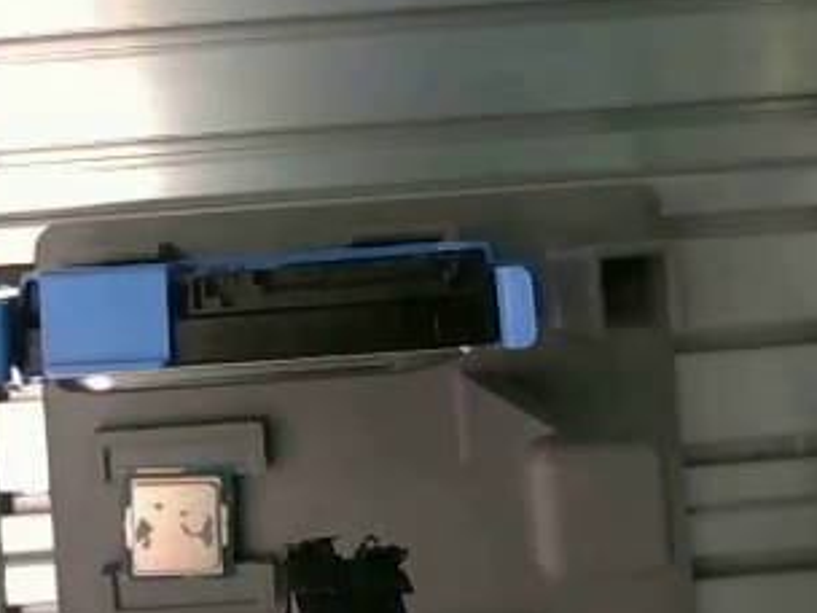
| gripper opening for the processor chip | 1.3 inches |
